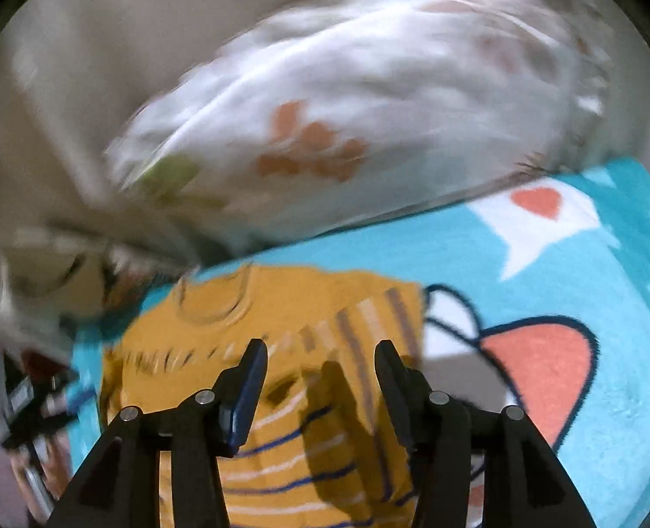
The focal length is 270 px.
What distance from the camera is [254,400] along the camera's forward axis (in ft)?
0.28

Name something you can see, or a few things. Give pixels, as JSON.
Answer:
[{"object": "blanket", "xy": [607, 367]}]

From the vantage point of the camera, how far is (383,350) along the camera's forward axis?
10.1cm

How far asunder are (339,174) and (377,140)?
0.137ft

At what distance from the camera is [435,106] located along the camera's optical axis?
0.14 m

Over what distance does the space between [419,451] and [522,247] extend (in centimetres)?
20.4

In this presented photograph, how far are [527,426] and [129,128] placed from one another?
30.0cm

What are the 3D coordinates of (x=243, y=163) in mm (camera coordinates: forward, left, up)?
(181, 59, 74)

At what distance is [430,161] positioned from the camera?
181 mm

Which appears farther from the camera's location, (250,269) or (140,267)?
(140,267)

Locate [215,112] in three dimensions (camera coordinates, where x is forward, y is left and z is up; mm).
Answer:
(152, 74, 105)

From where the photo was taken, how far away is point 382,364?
0.323ft

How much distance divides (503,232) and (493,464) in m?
0.21

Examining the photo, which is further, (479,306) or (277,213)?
(277,213)

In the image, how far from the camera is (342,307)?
0.21 meters

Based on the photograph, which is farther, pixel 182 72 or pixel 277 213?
pixel 277 213

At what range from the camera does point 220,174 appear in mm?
190

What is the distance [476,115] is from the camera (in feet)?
0.47
